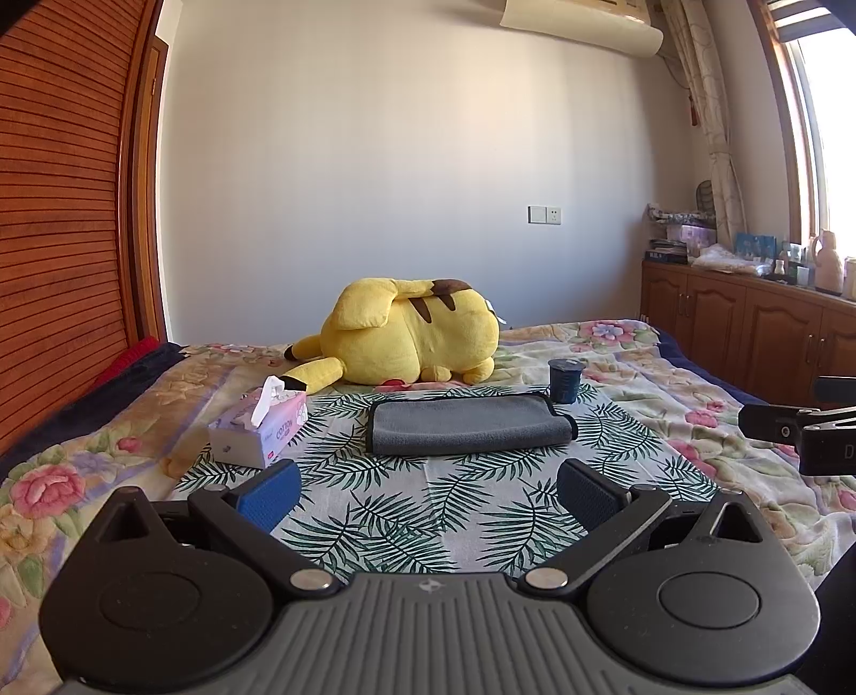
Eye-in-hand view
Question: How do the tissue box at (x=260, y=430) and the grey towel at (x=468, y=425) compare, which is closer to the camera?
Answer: tissue box

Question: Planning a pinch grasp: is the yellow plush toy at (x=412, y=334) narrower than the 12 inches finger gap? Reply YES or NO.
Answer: YES.

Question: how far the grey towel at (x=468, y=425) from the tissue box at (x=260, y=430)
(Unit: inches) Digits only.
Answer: 11.1

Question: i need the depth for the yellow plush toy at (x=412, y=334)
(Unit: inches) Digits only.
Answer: 31.7

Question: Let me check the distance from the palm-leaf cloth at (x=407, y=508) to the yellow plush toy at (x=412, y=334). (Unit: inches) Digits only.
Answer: 18.2

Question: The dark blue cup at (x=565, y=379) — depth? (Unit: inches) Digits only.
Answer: 25.5

